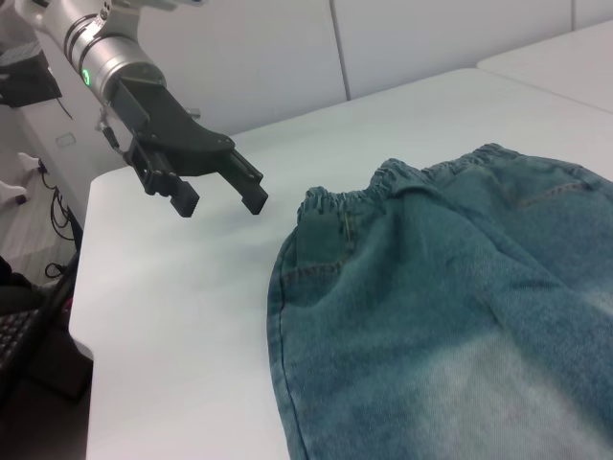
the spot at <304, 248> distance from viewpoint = 0.480 m
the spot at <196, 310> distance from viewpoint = 0.470 m
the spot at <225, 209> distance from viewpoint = 0.631 m
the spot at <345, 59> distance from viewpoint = 0.838 m
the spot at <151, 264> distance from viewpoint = 0.558 m
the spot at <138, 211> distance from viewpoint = 0.684 m
